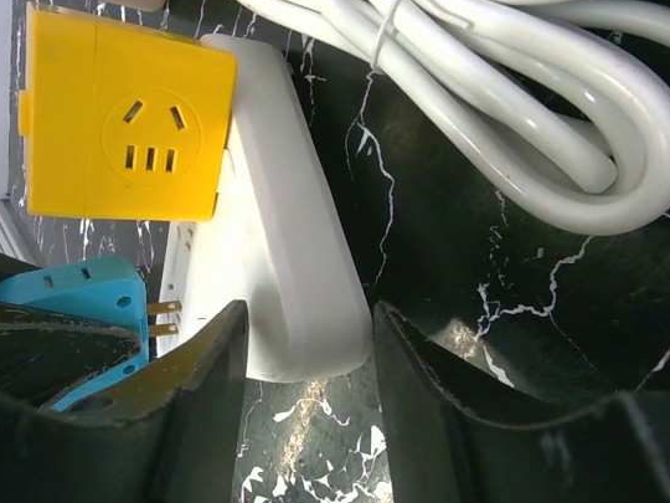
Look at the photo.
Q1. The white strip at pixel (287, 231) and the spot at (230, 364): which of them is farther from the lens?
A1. The white strip at pixel (287, 231)

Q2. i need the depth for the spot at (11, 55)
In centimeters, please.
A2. About 48.5 cm

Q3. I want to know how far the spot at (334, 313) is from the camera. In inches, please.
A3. About 5.6 in

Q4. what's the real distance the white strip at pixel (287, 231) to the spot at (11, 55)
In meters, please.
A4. About 0.506 m

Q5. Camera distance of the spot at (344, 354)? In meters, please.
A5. About 0.143 m

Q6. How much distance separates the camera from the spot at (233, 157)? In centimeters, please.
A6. About 15.9 cm

